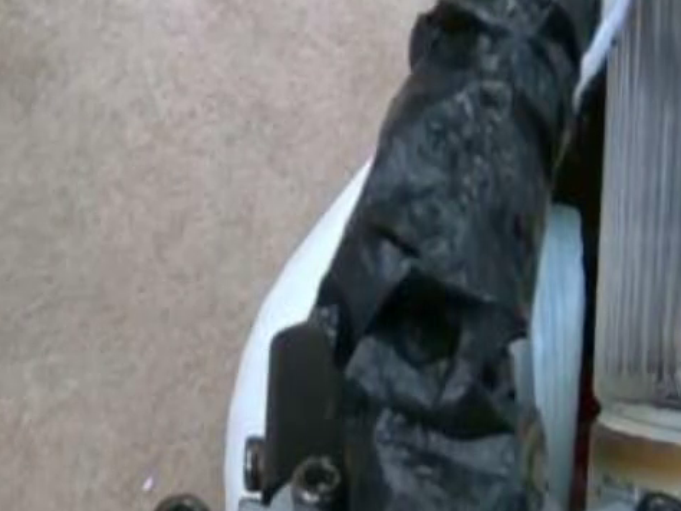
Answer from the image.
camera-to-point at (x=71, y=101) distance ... 52.0 cm
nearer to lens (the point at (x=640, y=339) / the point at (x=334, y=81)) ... The point at (x=640, y=339)
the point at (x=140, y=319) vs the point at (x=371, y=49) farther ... The point at (x=371, y=49)
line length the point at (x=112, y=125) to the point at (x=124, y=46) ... 6.1 cm
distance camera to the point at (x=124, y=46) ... 55.8 cm
